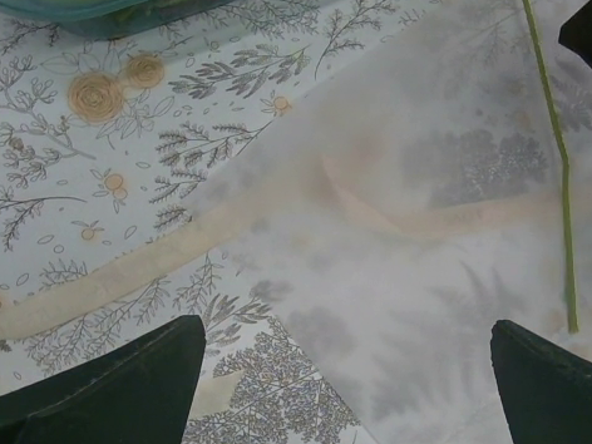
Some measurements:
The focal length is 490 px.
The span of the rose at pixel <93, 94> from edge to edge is four centimetres.
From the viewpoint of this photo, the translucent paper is thirty-nine centimetres away.
